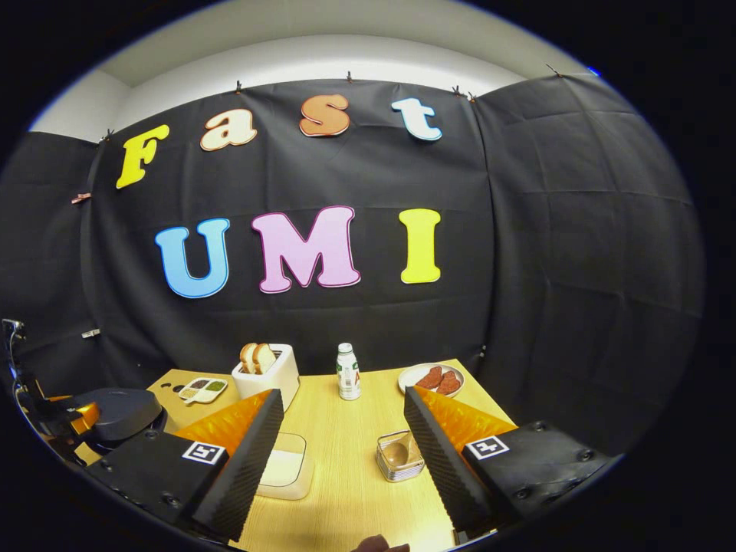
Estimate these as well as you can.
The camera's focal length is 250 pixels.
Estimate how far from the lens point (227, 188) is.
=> About 74.7 centimeters.
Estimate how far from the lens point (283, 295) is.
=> About 83.1 centimeters.
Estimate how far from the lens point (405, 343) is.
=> About 93.3 centimeters.
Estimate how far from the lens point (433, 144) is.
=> About 88.5 centimeters.
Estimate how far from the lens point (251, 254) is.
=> About 79.5 centimeters.
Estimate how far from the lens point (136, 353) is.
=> About 65.8 centimeters.
